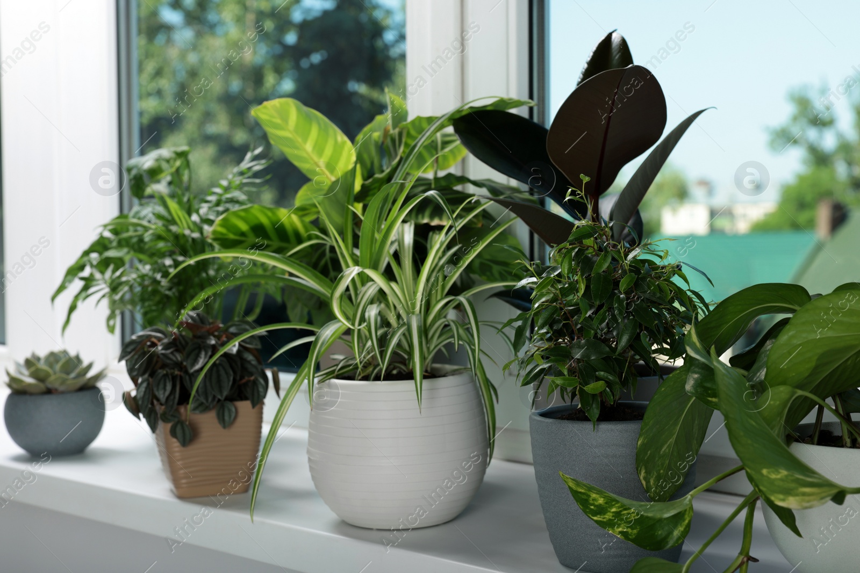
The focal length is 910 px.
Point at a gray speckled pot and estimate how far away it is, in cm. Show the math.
Location: (54, 421)
Edges: (6, 425), (104, 418)
Size in pixels = sqrt((104 - 6)**2 + (425 - 418)**2) = 98 px
True size ~ 11.5 cm
Depth = focal length * true size / size in pixels = 910 * 11.5 / 98 = 106.8 cm
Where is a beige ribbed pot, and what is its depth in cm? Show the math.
Location: (213, 452)
Edges: (166, 475), (262, 429)
Size in pixels = sqrt((262 - 166)**2 + (475 - 429)**2) = 106 px
True size ~ 10.4 cm
Depth = focal length * true size / size in pixels = 910 * 10.4 / 106 = 89.3 cm
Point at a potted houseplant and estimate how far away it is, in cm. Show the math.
Location: (394, 340)
Edges: (394, 539), (398, 120)
Size in pixels = sqrt((398 - 394)**2 + (539 - 120)**2) = 419 px
True size ~ 37.0 cm
Depth = focal length * true size / size in pixels = 910 * 37.0 / 419 = 80.4 cm
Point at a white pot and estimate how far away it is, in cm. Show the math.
Location: (398, 449)
Edges: (308, 459), (487, 441)
Size in pixels = sqrt((487 - 308)**2 + (459 - 441)**2) = 180 px
True size ~ 15.5 cm
Depth = focal length * true size / size in pixels = 910 * 15.5 / 180 = 78.4 cm
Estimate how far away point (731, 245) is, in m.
0.916
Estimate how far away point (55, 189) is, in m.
1.459
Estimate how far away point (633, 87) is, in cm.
71.1
